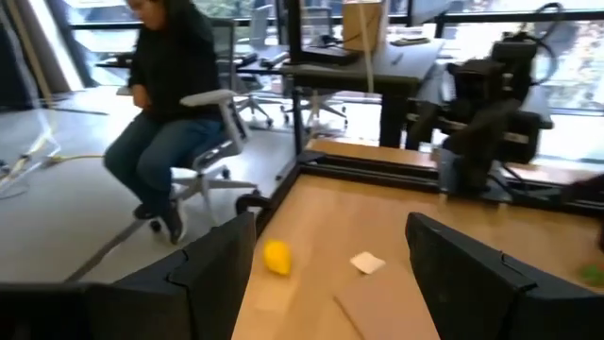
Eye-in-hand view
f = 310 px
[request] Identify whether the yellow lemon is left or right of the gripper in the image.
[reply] left
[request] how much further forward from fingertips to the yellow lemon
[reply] about 305 mm
